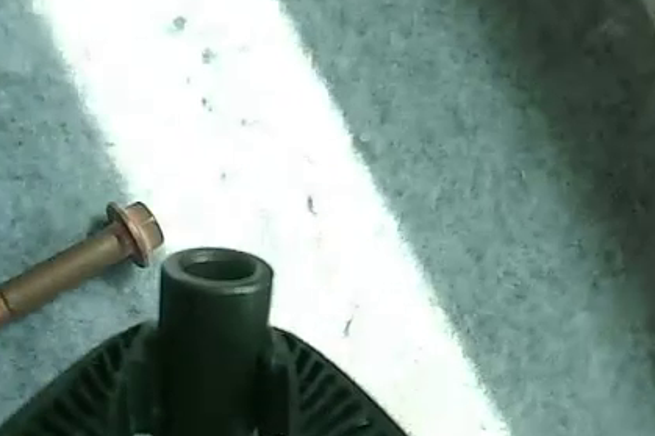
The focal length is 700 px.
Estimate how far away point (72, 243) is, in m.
0.200
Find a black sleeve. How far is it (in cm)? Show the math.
Location: (208, 346)
Opposite edges: (156, 361), (264, 367)
Apparent span = √((264 - 156)² + (367 - 361)²) = 108 px
Physical span ≈ 1.8 cm
Distance = focal length × physical span / apparent span = 700 × 1.8 / 108 = 11.7 cm
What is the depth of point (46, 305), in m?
0.195
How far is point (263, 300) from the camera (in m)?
0.114
